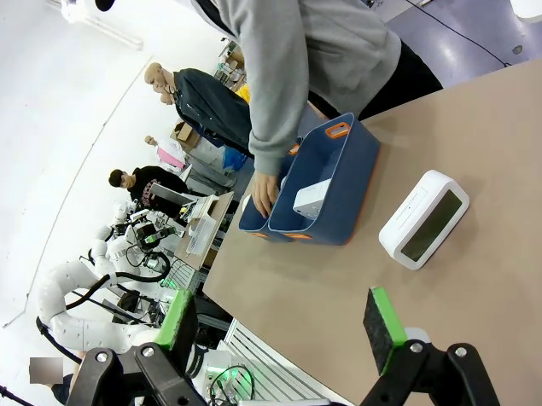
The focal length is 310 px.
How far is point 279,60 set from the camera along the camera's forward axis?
616 millimetres

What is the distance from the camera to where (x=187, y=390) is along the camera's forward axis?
0.074 metres

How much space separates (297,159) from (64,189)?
177.77 inches

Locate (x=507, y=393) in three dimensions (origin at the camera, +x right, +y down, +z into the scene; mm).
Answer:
(251, 200, 213)

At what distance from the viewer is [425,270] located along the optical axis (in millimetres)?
404

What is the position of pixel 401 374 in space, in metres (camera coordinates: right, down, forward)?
(0.039, 0.051, 0.078)

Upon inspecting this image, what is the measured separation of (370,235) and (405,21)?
9.319 ft

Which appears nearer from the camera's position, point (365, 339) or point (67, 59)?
point (365, 339)

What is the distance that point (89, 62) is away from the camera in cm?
420.0

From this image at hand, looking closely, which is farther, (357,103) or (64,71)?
(64,71)

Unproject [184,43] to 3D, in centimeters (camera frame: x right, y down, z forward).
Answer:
(-144.9, -269.9, 463.0)

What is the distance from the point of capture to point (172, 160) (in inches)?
196.84

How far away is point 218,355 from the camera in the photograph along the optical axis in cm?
101.6

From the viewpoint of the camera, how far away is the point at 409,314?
1.282 feet

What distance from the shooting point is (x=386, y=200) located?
0.548 metres

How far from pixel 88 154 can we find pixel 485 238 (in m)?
5.035

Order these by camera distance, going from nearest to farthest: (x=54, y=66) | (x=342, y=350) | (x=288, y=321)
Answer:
1. (x=342, y=350)
2. (x=288, y=321)
3. (x=54, y=66)

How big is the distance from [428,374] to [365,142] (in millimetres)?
577

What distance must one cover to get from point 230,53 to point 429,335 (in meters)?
4.567

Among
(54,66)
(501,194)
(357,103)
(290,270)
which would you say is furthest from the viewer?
(54,66)

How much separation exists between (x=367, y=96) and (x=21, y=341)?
522.0 centimetres

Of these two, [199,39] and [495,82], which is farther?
[199,39]

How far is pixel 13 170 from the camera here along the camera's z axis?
348.9 centimetres
